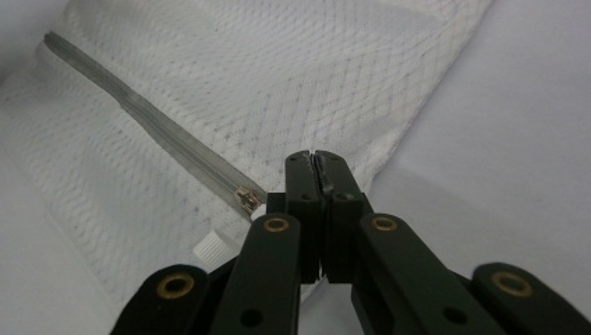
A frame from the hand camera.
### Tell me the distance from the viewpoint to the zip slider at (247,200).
Its depth is about 4.9 inches.

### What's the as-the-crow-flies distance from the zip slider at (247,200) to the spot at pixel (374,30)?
I get 4.5 inches.

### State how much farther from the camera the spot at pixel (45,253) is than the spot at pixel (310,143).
By about 1.3 inches.

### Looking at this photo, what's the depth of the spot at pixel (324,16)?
About 6.9 inches from the camera.

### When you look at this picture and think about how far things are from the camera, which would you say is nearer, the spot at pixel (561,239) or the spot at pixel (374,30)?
The spot at pixel (561,239) is closest.

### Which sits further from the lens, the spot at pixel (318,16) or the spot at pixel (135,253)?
The more distant is the spot at pixel (318,16).

